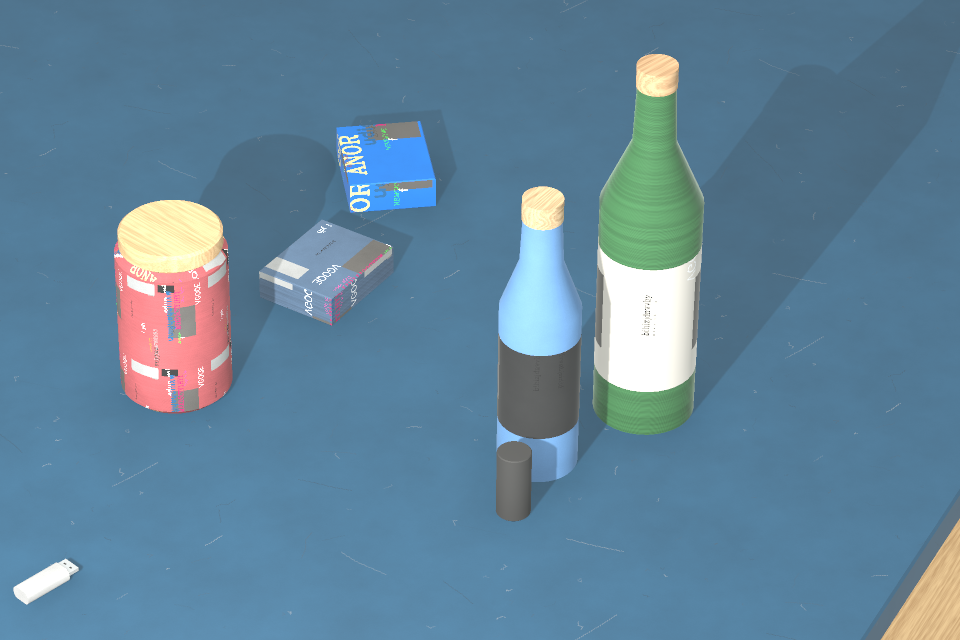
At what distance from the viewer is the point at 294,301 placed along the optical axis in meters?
3.019

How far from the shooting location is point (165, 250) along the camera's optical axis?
2839 millimetres

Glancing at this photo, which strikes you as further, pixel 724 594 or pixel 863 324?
pixel 863 324

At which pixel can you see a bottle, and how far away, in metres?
(648, 268), 2.814 metres

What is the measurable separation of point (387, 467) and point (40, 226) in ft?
1.374

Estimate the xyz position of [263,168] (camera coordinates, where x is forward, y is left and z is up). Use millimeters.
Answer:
(3187, 177, 124)

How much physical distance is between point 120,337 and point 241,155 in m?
0.342

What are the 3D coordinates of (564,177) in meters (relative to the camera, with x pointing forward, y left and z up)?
(3.181, -0.069, 0.116)

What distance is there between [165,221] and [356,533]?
27.5 centimetres

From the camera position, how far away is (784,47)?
131.74 inches

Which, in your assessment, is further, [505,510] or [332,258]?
[332,258]

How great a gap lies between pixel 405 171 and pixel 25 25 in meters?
0.424

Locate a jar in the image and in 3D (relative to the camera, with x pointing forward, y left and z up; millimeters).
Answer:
[173,306], at (2853, 224, 10)

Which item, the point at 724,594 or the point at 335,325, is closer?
the point at 724,594

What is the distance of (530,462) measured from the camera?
110.05 inches

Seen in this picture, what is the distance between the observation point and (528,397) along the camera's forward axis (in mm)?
2811

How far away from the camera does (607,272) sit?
2.836 metres

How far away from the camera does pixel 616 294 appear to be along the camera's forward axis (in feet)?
9.313

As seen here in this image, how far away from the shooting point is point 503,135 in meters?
3.230
